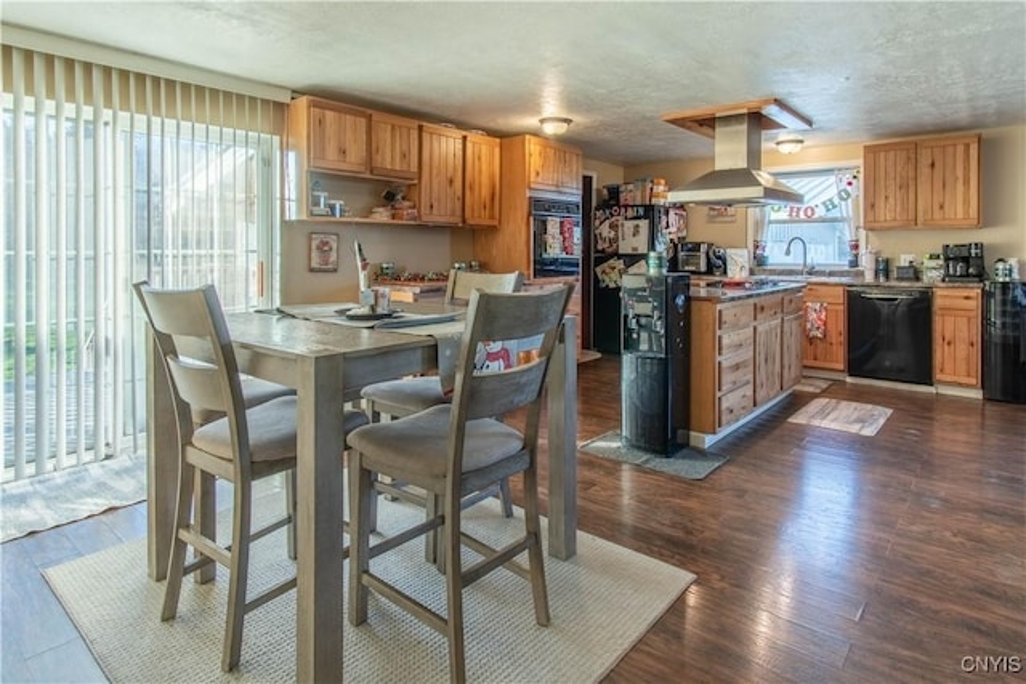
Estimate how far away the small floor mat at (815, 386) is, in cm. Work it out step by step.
Edges: (793, 389), (833, 380)
True span ≈ 36.0 cm
Span in pixels = √((833 − 793)² + (389 − 380)²) = 41 px
Focal length ≈ 640 px
Distance = focal length × true span ÷ span in pixels = 640 × 36.0 ÷ 41 = 562.0 cm
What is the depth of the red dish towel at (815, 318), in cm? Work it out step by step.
Edges: (815, 302), (815, 339)
True span ≈ 34.8 cm
Span in pixels = 339 − 302 = 37 px
Distance = focal length × true span ÷ span in pixels = 640 × 34.8 ÷ 37 = 601.9 cm
